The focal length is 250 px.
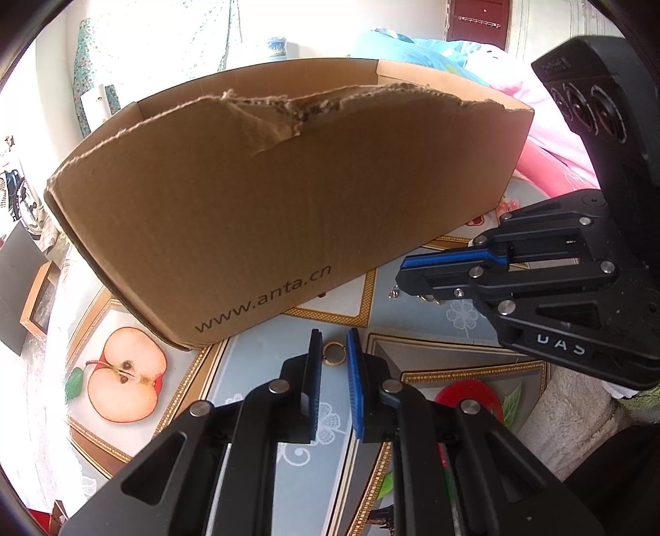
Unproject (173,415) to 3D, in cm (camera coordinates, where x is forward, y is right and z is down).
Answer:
(9.9, -8.2, 7.2)

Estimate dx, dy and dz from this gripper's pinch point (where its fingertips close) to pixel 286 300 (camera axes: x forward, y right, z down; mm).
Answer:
(3, -24, -22)

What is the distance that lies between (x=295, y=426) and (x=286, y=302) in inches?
3.01

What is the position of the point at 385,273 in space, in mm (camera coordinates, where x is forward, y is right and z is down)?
(160, 35, -3)

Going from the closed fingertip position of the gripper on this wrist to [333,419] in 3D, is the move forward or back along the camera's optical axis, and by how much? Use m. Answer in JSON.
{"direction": "back", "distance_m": 0.025}

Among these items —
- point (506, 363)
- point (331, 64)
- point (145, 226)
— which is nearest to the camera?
point (145, 226)

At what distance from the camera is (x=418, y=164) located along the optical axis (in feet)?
0.35

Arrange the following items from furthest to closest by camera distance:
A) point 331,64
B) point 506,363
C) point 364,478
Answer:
point 331,64, point 506,363, point 364,478

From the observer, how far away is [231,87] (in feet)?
0.63

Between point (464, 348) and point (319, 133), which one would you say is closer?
point (319, 133)

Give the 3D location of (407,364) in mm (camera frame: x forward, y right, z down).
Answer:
(123, 40, 45)

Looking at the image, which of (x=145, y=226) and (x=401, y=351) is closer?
(x=145, y=226)

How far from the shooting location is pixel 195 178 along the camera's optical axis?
0.202 feet

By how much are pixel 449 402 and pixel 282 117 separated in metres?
0.14

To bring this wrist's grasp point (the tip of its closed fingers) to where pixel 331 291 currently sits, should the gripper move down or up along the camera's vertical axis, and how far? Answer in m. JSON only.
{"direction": "up", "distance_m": 0.027}

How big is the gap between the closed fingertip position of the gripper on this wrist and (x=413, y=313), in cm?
5.2

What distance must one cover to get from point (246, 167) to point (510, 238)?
0.12 m

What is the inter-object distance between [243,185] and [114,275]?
0.186 ft

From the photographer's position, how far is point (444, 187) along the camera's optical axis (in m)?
0.14

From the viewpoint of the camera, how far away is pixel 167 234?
0.07 meters

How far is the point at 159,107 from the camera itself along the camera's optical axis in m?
0.16

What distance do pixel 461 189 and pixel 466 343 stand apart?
0.327 feet

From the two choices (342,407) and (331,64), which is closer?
(342,407)

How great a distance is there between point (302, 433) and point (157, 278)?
0.07 m

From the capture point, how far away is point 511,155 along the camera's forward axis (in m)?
0.15

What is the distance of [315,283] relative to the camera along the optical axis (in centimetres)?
13.6

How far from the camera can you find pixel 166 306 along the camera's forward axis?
0.293 feet
